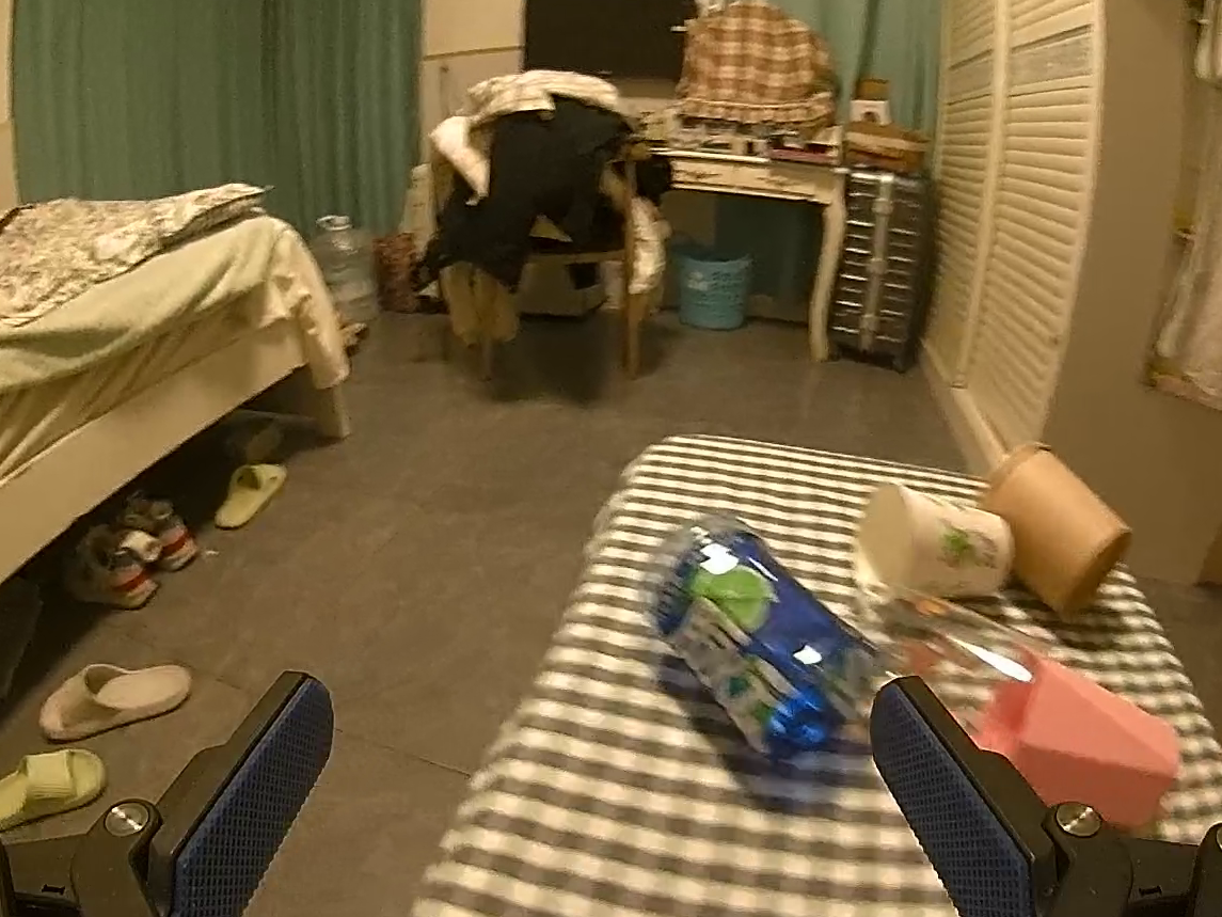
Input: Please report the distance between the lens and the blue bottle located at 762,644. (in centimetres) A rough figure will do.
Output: Estimated at 26 cm.
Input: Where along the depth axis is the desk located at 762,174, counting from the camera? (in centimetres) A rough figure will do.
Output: 204 cm.
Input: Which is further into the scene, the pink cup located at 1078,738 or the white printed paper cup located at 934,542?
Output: The white printed paper cup is the more distant one.
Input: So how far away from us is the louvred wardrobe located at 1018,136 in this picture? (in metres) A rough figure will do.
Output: Roughly 1.31 m from the viewpoint.
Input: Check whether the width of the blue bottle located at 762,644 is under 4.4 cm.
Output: no
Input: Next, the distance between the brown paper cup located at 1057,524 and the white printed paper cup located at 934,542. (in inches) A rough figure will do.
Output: Roughly 4 in in a straight line.
